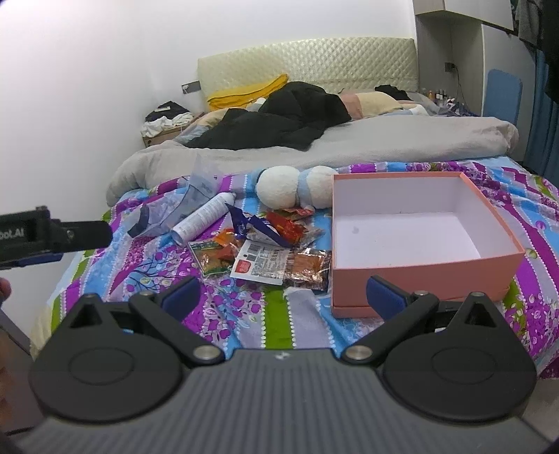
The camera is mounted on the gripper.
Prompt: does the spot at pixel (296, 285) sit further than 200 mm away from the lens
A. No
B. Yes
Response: B

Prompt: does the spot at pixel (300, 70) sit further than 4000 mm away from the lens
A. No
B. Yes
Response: A

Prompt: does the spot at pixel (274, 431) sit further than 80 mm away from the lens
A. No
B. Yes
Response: A

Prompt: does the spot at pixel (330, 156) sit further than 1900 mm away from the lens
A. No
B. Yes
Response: A

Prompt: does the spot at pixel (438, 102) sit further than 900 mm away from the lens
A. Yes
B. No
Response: A

